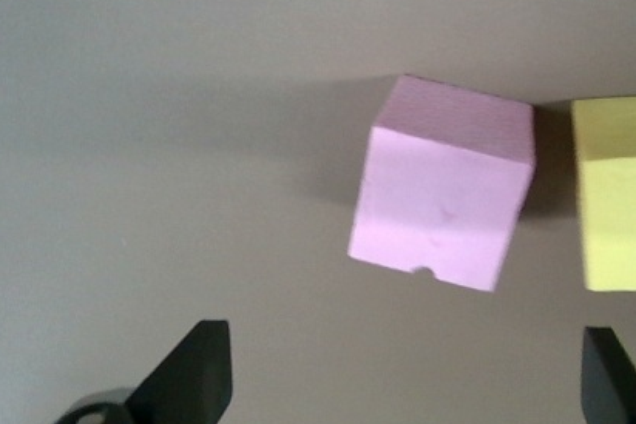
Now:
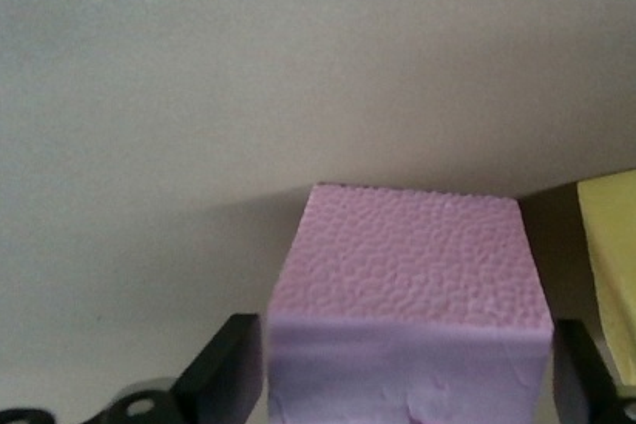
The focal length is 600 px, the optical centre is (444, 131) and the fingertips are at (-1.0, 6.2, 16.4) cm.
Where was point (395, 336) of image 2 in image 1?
[441, 154]
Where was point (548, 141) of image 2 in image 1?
[559, 71]
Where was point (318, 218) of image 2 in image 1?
[404, 91]
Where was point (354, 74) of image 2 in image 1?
[438, 6]
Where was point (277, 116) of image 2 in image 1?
[385, 26]
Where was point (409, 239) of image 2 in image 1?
[457, 111]
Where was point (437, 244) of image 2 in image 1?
[474, 117]
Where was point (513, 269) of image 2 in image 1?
[518, 136]
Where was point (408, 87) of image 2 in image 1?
[471, 19]
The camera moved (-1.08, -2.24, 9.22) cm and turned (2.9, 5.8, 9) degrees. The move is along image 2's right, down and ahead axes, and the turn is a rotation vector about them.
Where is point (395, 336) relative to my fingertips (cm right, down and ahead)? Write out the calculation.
In image 1: (441, 154)
Lens distortion: small
Without the rotation = (441, 154) rotated by (-2.9, -5.8, -9) degrees = (386, 190)
Parallax in y = 190 − 336 = -146 px
Pixels from centre = 190 − 131 = 59 px
Depth = (focal length × move down − pixels from centre × move ahead) / parallax = (600 × (-2.24) − 59 × 9.22) / (-146) = (-1344 − 543.98) / (-146) = -1887.98 / (-146) = 12.9 cm
Right of the camera = (x − centre x) × depth / focal length = (395 − 444) × 12.9 / 600 = -1.1 cm
Down from the camera = (y − centre y) × depth / focal length = (336 − 131) × 12.9 / 600 = 4.4 cm
Offset = (right, down, depth) − fingertips = (-1.1, 4.4, 12.9) − (-1.0, 6.2, 16.4) = (-0.1, -1.8, -3.5) cm
Between the fingers? no
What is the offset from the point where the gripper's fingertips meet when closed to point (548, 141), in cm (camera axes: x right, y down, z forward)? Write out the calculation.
In image 1: (559, 71)
Lens distortion: small
Without the rotation = (559, 71) rotated by (-2.9, -5.8, -9) degrees = (489, 90)
Parallax in x = 489 − 548 = -59 px
Pixels from centre = 489 − 444 = 45 px
Depth = (focal length × move right − pixels from centre × move ahead) / parallax = (600 × (-1.08) − 45 × 9.22) / (-59) = (-648 − 414.9) / (-59) = -1062.9 / (-59) = 18.0 cm
Right of the camera = (x − centre x) × depth / focal length = (548 − 444) × 18.0 / 600 = 3.1 cm
Down from the camera = (y − centre y) × depth / focal length = (141 − 131) × 18.0 / 600 = 0.3 cm
Offset = (right, down, depth) − fingertips = (3.1, 0.3, 18.0) − (-1.0, 6.2, 16.4) = (4.1, -5.9, 1.6) cm
Between the fingers? no
